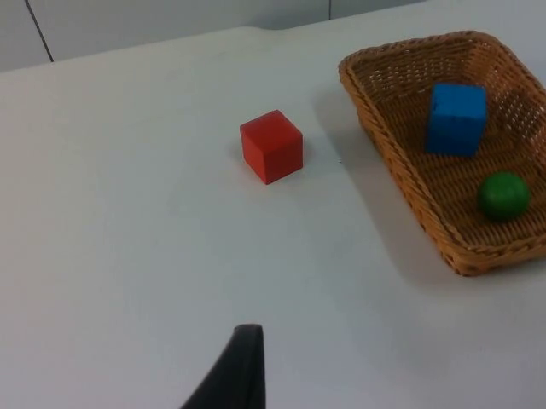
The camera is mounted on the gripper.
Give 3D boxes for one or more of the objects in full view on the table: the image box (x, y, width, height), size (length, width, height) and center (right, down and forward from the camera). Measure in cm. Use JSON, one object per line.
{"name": "red cube", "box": [241, 110, 62, 74], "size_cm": [5.2, 5.0, 4.7], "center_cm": [-0.2, -5.5, 54.7]}

